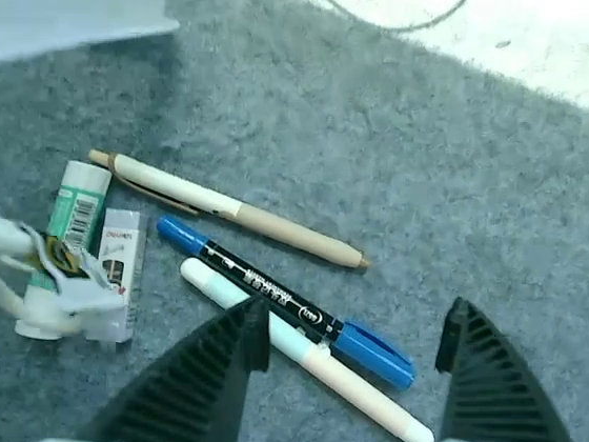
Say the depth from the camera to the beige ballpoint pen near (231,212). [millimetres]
around 224 millimetres

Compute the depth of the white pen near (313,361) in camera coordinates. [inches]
around 8.5 inches

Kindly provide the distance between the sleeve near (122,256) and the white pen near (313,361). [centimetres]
around 9.8 centimetres

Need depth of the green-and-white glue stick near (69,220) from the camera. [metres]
around 0.211 metres

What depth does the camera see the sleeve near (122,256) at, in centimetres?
around 21.3 centimetres

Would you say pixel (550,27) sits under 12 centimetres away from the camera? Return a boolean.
false

